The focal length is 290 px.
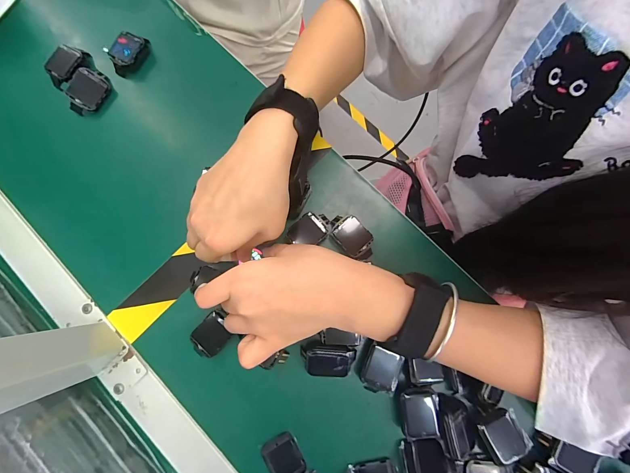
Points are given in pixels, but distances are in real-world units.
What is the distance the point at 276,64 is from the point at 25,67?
1.357ft

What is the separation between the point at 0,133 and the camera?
0.351m

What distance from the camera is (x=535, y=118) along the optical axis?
19.1cm

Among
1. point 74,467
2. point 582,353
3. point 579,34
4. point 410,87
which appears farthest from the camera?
point 410,87

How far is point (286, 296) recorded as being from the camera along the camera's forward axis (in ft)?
0.684

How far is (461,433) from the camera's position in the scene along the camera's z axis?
0.285 metres

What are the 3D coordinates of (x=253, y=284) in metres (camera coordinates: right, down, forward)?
(-0.044, 0.035, 0.214)

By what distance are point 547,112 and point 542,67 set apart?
0.027 m

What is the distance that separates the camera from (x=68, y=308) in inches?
12.23

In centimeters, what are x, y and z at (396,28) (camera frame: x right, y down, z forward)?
(6.9, -17.5, 24.8)

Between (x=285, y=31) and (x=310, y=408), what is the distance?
0.652 m

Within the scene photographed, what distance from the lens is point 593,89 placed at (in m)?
0.162

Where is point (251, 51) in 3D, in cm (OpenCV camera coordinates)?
(-12.2, -35.7, 56.7)

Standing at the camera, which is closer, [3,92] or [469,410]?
[469,410]

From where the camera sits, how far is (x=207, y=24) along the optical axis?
20.43 inches

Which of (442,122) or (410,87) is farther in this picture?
(410,87)

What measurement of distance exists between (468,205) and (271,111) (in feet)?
0.689

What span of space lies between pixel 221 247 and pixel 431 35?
0.803 ft

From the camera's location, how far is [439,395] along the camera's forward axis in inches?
11.51

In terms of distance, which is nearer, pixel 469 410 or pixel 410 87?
pixel 469 410

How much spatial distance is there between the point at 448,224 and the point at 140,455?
420mm

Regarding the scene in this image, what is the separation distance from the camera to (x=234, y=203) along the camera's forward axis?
22.0cm

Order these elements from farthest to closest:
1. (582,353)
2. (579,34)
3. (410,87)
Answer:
(410,87), (582,353), (579,34)
